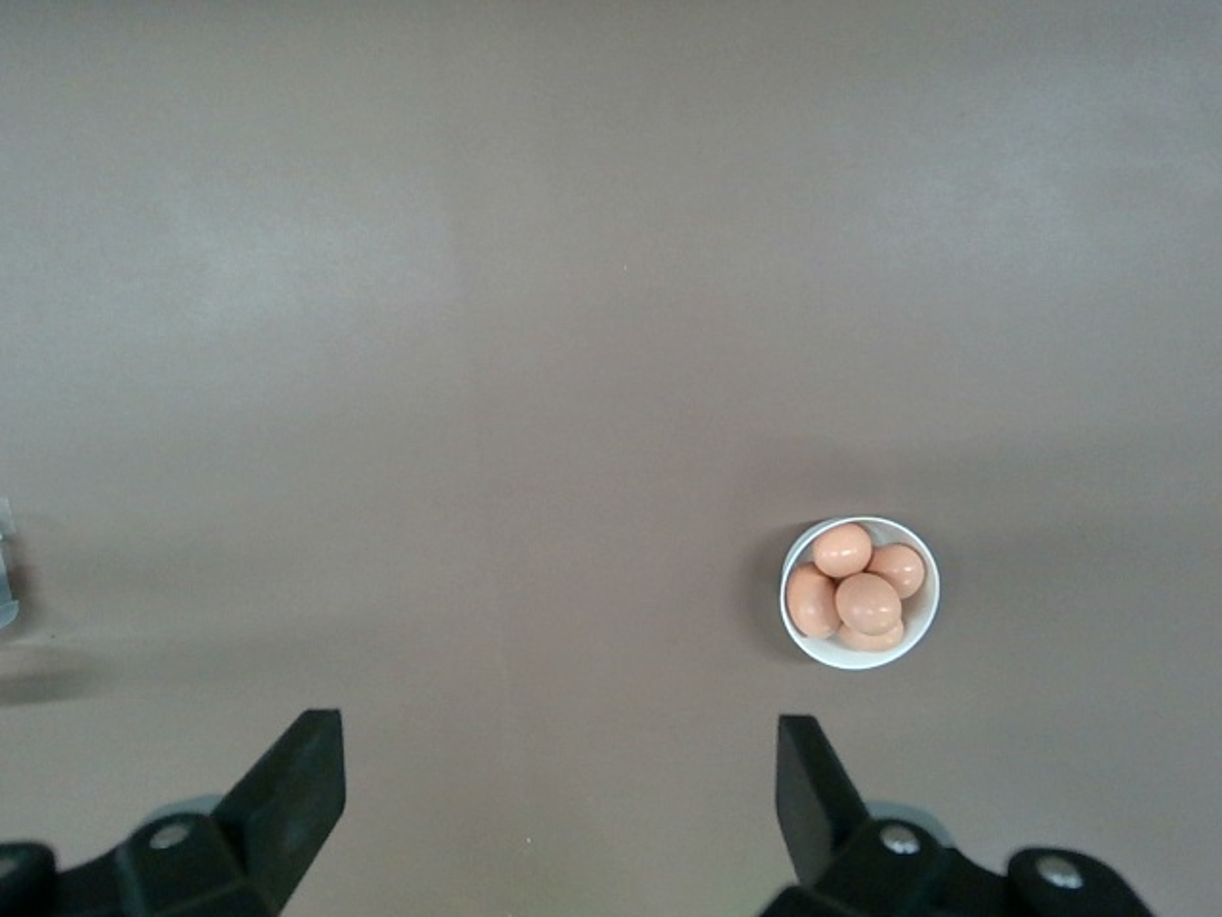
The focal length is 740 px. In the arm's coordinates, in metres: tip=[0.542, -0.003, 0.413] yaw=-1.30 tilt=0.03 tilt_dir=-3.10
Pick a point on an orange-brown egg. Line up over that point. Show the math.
Orange-brown egg: at (808, 591)
Where the gripper would land: (600, 459)
Gap right in the picture ≈ 0.152 m
Gap up in the picture ≈ -0.094 m
Picture right, in the arm's axes = (cos(yaw), sin(yaw)) = (cos(-1.30), sin(-1.30)) = (0.267, -0.964)
Picture up, in the arm's axes = (-sin(yaw), cos(yaw)) = (0.964, 0.267)
Move = gap right × picture right + gap up × picture up = 0.152 × (0.267, -0.964) + (-0.094) × (0.964, 0.267) = (-0.050, -0.172) m
New position = tip + move = (0.542, -0.003) + (-0.050, -0.172) = (0.492, -0.175) m
Length of the move = √((-0.050)² + (-0.172)²) = 0.179 m
Lined up before moving (within 0.02 m)? 0.179 ≥ 0.02, so no
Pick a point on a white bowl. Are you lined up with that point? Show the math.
White bowl: at (829, 650)
Where the gripper would land: (600, 459)
Gap right in the picture ≈ 0.170 m
Gap up in the picture ≈ -0.142 m
Picture right, in the arm's axes = (cos(yaw), sin(yaw)) = (cos(-1.30), sin(-1.30)) = (0.267, -0.964)
Picture up, in the arm's axes = (-sin(yaw), cos(yaw)) = (0.964, 0.267)
Move = gap right × picture right + gap up × picture up = 0.170 × (0.267, -0.964) + (-0.142) × (0.964, 0.267) = (-0.091, -0.202) m
New position = tip + move = (0.542, -0.003) + (-0.091, -0.202) = (0.451, -0.205) m
Length of the move = √((-0.091)² + (-0.202)²) = 0.222 m
Lined up (within 0.02 m)? 0.222 ≥ 0.02, so no
